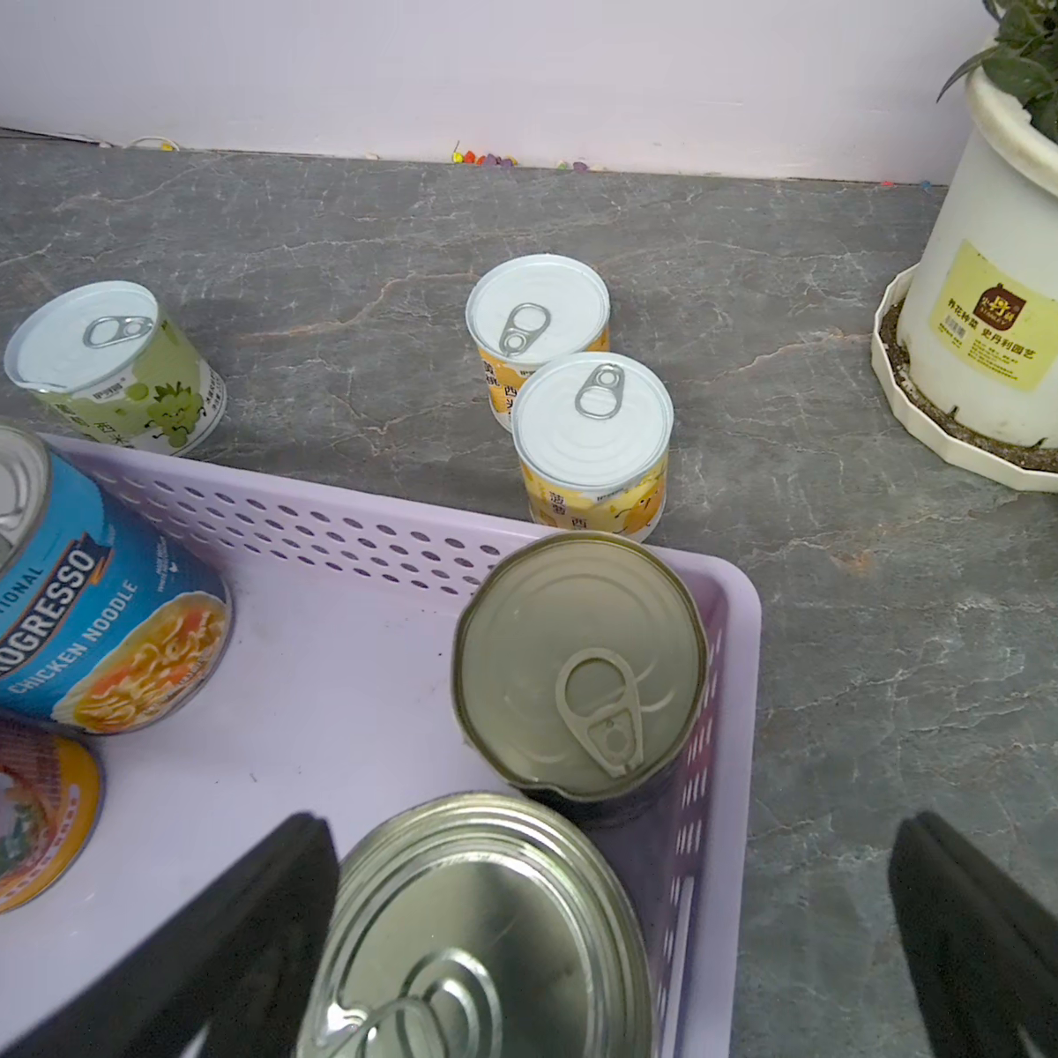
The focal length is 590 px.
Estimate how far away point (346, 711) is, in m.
0.271
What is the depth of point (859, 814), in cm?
24.6
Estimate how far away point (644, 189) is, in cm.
45.3
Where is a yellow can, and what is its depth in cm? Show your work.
Location: (540, 299)
Endpoints: (483, 362), (595, 272)
Size in pixels = √((595 − 483)² + (362 − 272)²) = 144 px
Actual size ≈ 7.8 cm
Distance from the camera = focal length × actual size ÷ size in pixels = 590 × 7.8 ÷ 144 = 32.0 cm
